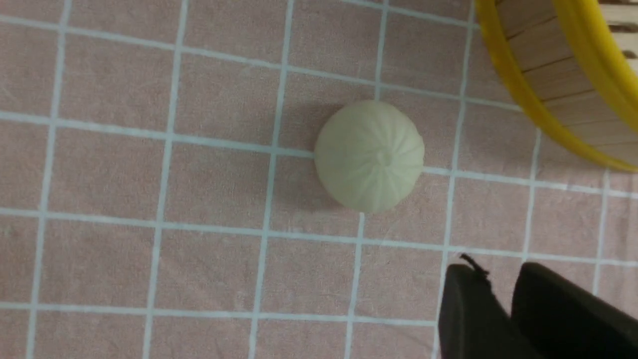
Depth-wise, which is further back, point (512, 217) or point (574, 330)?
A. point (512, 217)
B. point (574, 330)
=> A
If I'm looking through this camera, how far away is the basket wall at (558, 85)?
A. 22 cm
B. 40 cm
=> A
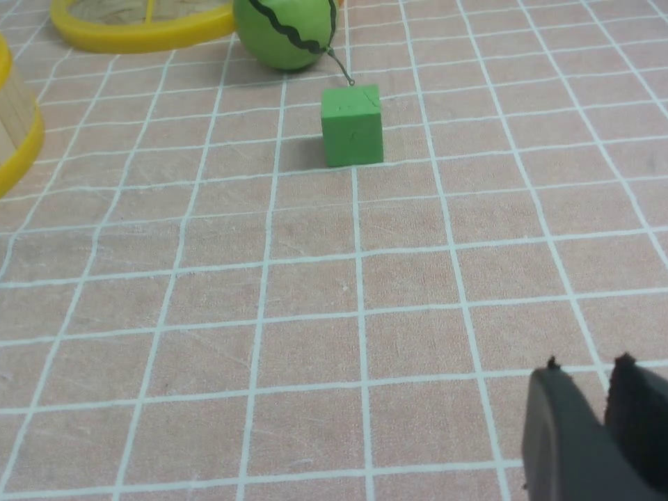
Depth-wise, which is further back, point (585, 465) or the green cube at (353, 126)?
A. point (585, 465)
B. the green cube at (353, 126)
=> B
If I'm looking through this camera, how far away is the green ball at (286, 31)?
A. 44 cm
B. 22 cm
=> A
